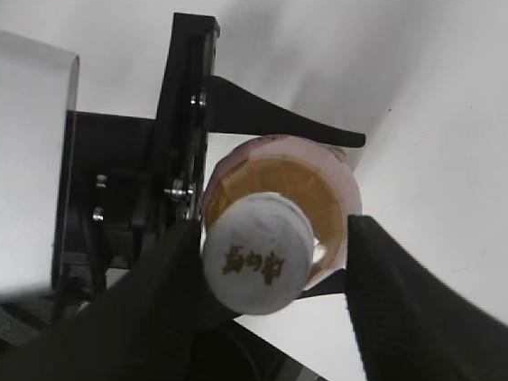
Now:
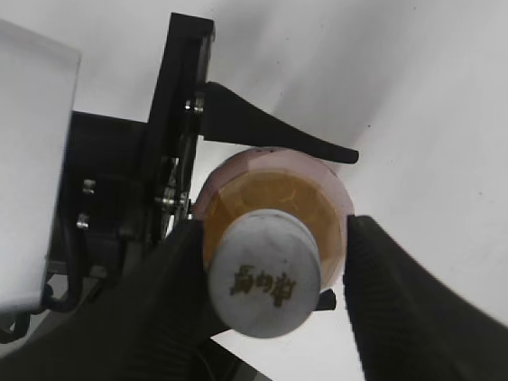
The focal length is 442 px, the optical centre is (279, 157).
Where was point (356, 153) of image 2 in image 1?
[363, 136]
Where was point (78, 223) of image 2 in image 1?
[93, 216]
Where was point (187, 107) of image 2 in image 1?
[192, 102]
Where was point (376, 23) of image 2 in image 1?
[390, 6]
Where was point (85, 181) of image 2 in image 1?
[98, 177]
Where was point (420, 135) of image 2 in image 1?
[443, 116]
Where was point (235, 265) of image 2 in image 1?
[226, 246]
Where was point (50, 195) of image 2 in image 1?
[51, 188]
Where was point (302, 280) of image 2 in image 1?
[291, 258]
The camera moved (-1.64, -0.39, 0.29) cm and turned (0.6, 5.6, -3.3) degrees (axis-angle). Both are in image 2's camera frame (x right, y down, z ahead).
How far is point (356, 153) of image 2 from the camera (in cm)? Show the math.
Match in image 1: (363, 136)
Lens distortion: small
With the camera's turn undone = (363, 136) rotated by (-0.6, -5.6, 3.3) degrees = (320, 144)
Disparity in x = 320 − 356 = -36 px
Pixels from centre = 320 − 279 = 41 px
Depth = (focal length × move right − pixels from centre × move ahead) / disparity = (442 × (-1.64) − 41 × 0.29) / (-36) = (-724.88 − 11.89) / (-36) = -736.77 / (-36) = 20.5 cm
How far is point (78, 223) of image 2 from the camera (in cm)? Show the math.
Match in image 1: (93, 216)
Lens distortion: small
With the camera's turn undone = (93, 216) rotated by (-0.6, -5.6, 3.3) degrees = (36, 211)
Disparity in x = 36 − 78 = -42 px
Pixels from centre = 36 − 279 = -243 px
Depth = (focal length × move right − pixels from centre × move ahead) / disparity = (442 × (-1.64) − (-243) × 0.29) / (-42) = (-724.88 − (-70.47)) / (-42) = -654.41 / (-42) = 15.6 cm
